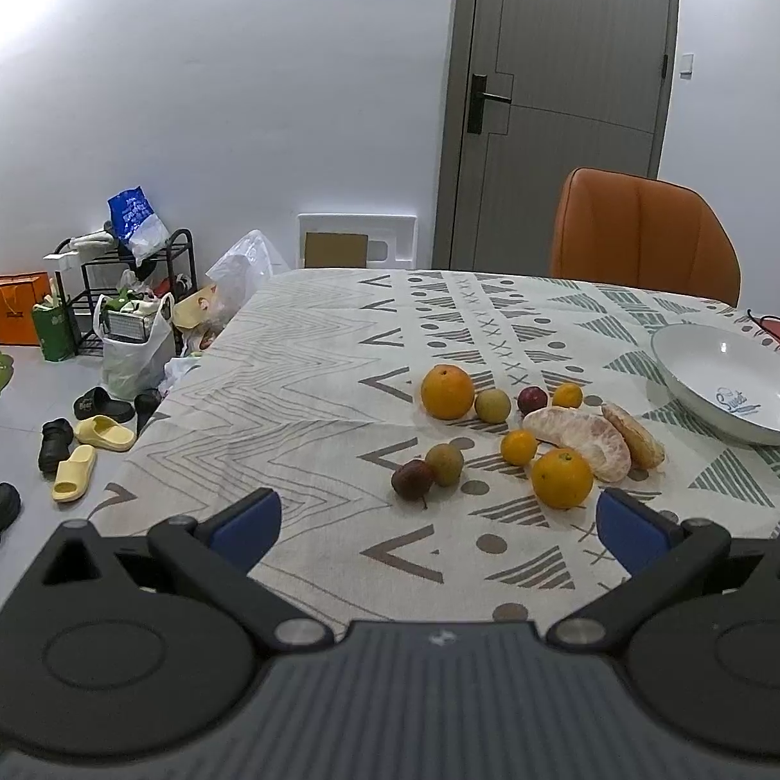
To place the dark brown fruit at 416,476 at the yellowish fruit at 562,478, the robot would have to move it horizontally to the right in the image.
In the photo, the dark reddish fruit at 534,398 appears, relative to the dark brown fruit at 416,476, more to the right.
In this photo, the way the green-yellow fruit at 444,459 must go, left or right, to reach the yellowish fruit at 562,478 is right.
